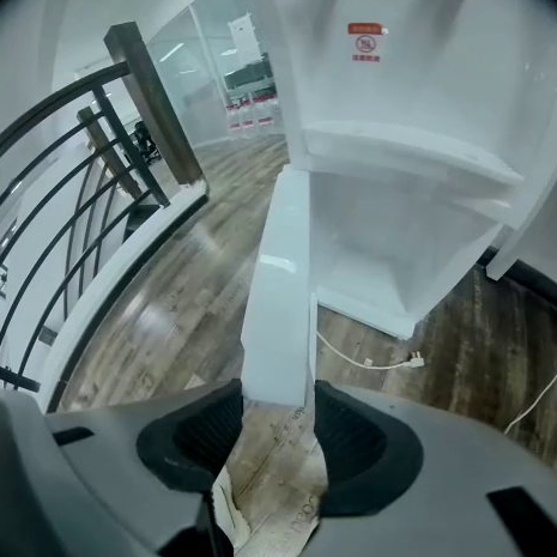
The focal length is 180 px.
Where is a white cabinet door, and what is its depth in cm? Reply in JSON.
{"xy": [280, 285], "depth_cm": 12.6}
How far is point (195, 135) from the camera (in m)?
2.625
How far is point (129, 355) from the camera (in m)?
0.590
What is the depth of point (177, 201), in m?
1.047
